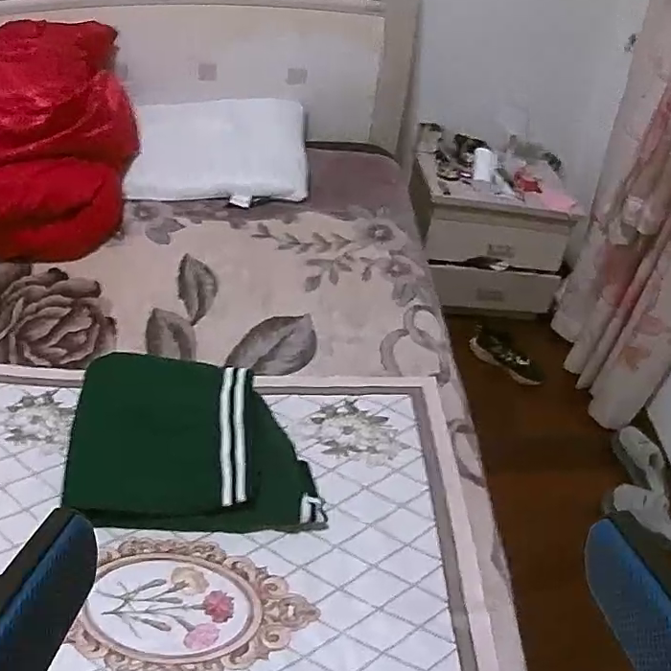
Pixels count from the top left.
[request] Is the white pillow at (245, 150) less than 200 mm wide? Reply YES or NO.
[reply] NO
[request] In the picture, would the white pillow at (245, 150) be moved right or left to get to the nightstand at (464, 223)?
[reply] Right
[request] Taking the white pillow at (245, 150) as the fixed target, in which direction, right or left, must the red garment at (11, 146) travel within the frame?
[reply] Right
